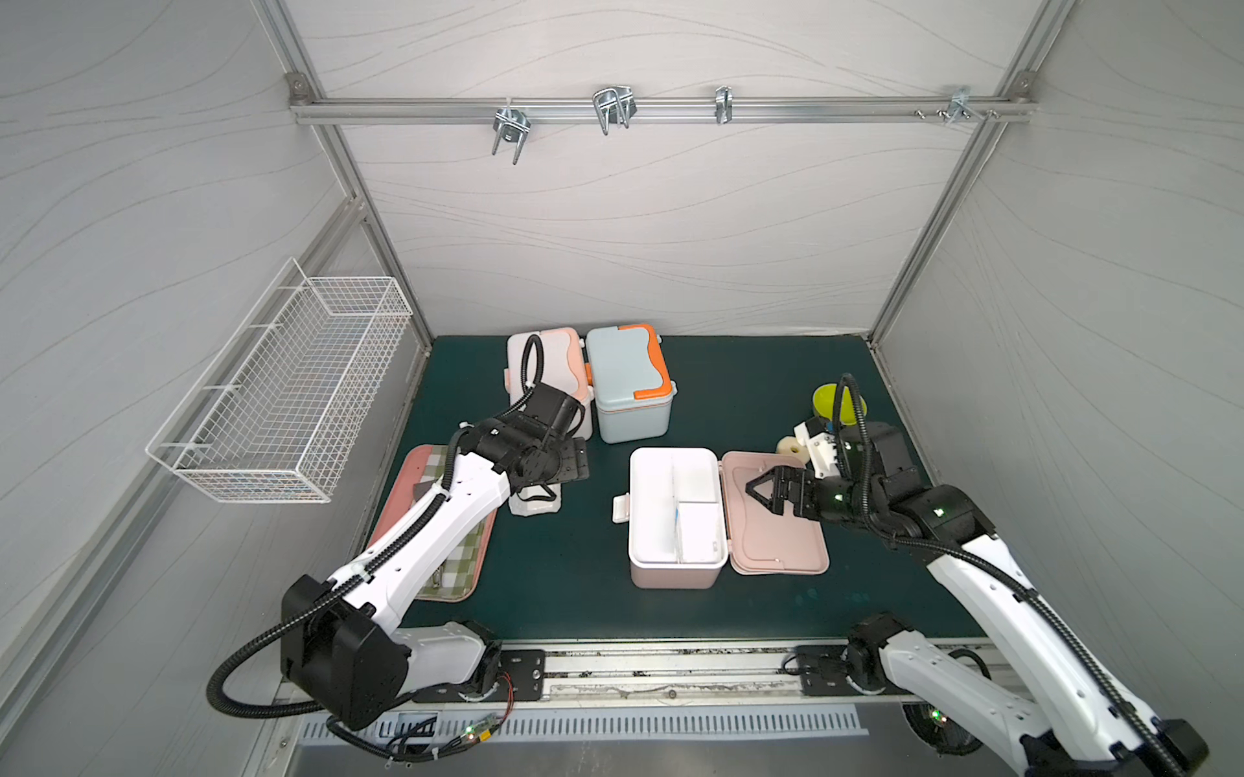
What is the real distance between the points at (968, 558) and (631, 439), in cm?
66.5
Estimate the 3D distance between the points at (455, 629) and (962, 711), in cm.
61.5
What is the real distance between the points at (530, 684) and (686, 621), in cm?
26.7
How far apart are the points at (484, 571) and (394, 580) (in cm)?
46.9
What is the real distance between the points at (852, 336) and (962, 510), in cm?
84.1
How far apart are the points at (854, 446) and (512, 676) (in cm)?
62.5
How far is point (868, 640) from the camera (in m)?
0.662
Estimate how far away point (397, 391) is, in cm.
117.7
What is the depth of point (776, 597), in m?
0.833
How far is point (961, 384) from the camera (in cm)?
81.9
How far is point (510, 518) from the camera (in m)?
0.915
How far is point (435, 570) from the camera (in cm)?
46.6
